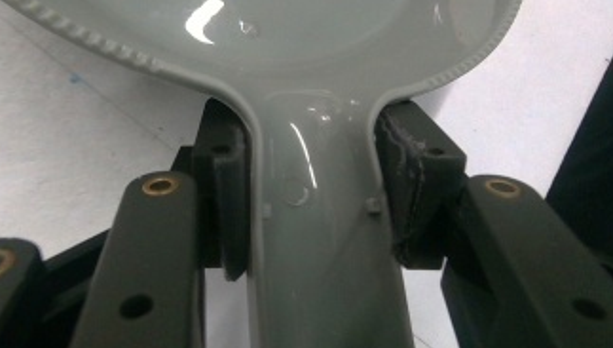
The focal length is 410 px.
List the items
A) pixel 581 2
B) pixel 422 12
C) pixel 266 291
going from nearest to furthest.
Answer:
pixel 266 291 < pixel 422 12 < pixel 581 2

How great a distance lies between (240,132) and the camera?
0.290ft

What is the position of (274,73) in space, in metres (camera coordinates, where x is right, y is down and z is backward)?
(-0.009, -0.027, -0.111)

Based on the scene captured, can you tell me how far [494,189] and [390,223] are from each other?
0.022 m

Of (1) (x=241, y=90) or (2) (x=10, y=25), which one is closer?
(1) (x=241, y=90)

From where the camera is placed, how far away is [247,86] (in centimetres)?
10.1

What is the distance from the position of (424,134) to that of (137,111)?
0.084 metres

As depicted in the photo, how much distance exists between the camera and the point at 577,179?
298 mm

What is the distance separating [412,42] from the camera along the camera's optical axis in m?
0.125

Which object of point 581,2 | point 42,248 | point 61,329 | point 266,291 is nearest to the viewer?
point 61,329

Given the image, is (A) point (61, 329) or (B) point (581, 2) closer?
(A) point (61, 329)

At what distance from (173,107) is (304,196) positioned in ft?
0.196

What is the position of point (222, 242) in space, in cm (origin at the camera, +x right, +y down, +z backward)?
(-1.7, 1.4, -8.4)

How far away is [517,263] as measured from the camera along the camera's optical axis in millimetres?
64

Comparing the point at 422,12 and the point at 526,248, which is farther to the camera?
the point at 422,12

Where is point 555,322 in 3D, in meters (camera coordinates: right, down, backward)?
(0.032, 0.019, -0.055)

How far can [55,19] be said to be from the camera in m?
0.077

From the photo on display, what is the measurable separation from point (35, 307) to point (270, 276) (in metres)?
0.042

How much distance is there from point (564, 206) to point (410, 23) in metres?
0.224

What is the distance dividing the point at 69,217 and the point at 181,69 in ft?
0.194

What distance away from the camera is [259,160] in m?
0.089

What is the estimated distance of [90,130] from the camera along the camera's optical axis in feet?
0.385

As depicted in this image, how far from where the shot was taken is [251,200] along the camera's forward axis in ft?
0.288
